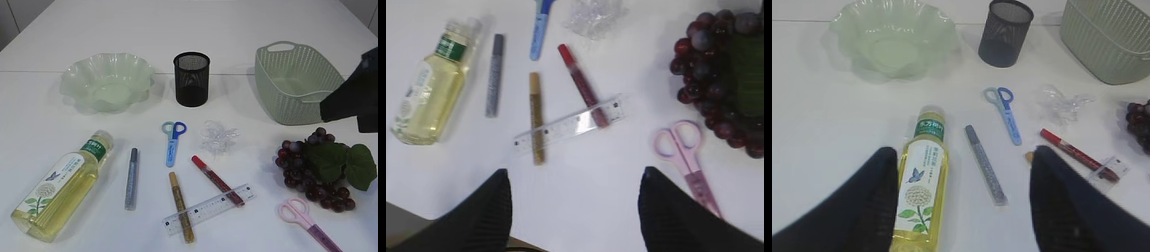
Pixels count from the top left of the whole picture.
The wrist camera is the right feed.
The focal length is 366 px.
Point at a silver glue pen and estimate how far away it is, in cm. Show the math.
Pixel: (985, 164)
Endpoints: (966, 126), (1003, 205)
Apparent size = √((1003 − 966)² + (205 − 126)²) = 87 px
True size ≈ 12.7 cm
Distance from the camera = focal length × true size ÷ apparent size = 366 × 12.7 ÷ 87 = 53.4 cm
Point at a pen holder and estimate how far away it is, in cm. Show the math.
Pixel: (1005, 42)
Endpoints: (993, 65), (1015, 0)
Apparent size = √((1015 − 993)² + (65 − 0)²) = 69 px
True size ≈ 13.0 cm
Distance from the camera = focal length × true size ÷ apparent size = 366 × 13.0 ÷ 69 = 69.0 cm
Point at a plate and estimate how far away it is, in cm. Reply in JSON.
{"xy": [895, 42], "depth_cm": 68.9}
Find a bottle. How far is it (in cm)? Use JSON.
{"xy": [918, 194], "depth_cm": 40.4}
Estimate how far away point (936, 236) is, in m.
0.390
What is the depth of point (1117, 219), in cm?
7.7
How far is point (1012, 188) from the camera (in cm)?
50.5
